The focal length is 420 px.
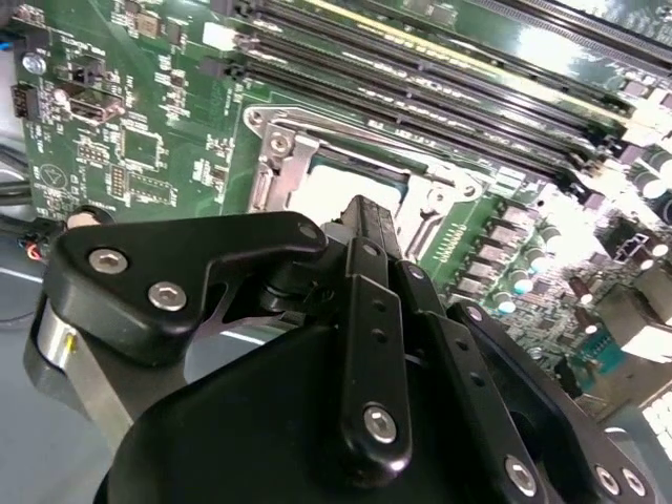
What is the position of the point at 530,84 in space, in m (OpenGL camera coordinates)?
(0.072, 0.060, -0.151)

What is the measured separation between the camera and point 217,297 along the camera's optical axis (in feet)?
0.324

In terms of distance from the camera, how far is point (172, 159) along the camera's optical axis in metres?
0.182

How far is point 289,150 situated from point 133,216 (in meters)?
0.089

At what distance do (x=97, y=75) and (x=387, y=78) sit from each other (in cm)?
11.4

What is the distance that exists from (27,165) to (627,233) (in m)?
0.271

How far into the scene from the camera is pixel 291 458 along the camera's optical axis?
0.061m

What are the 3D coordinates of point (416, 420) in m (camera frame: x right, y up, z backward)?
(0.016, -0.033, -0.079)

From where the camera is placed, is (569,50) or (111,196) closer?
(569,50)

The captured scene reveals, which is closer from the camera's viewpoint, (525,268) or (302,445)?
(302,445)

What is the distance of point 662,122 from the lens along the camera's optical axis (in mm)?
158

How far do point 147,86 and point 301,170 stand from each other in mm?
69

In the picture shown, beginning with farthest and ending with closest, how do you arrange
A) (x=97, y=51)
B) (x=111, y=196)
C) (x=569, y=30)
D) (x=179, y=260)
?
1. (x=111, y=196)
2. (x=97, y=51)
3. (x=569, y=30)
4. (x=179, y=260)

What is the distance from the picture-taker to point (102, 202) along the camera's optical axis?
0.649 feet

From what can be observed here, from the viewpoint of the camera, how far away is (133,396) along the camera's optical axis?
0.068 metres

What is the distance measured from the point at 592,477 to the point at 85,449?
0.178 m

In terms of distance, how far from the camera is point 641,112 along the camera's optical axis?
0.140 m

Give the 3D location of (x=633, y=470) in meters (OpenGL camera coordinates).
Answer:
(0.062, -0.046, -0.086)

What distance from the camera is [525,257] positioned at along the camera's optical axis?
0.196m

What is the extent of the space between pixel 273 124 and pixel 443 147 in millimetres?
69

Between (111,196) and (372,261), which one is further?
(111,196)

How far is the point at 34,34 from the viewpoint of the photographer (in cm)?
15.4

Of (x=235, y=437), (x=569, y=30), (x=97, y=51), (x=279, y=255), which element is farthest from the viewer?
(x=97, y=51)
